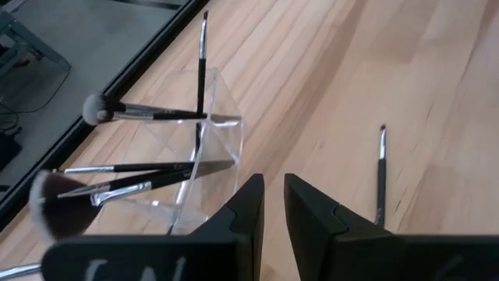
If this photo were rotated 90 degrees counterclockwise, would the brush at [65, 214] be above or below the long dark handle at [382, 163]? below
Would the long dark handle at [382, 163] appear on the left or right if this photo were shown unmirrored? right
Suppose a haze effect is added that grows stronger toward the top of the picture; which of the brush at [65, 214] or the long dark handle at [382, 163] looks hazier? the long dark handle
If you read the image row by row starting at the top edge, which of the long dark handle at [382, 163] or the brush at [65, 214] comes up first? the long dark handle
